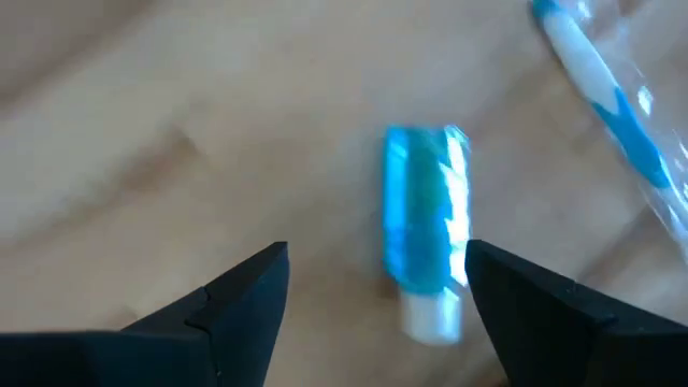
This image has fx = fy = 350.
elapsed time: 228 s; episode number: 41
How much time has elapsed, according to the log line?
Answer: The elapsed time is 228 s.
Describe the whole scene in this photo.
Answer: A small, shiny blue bottle-like item with a whitish end lies on a blurry tan surface, between two dark gripper fingers. At the top right is a slim blue and white item in clear plastic wrapping.
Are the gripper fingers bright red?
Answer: No, the gripper fingers are dark, close to black.
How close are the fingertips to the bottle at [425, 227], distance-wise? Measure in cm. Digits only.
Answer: 2.7
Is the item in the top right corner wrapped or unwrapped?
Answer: It is wrapped in clear plastic.
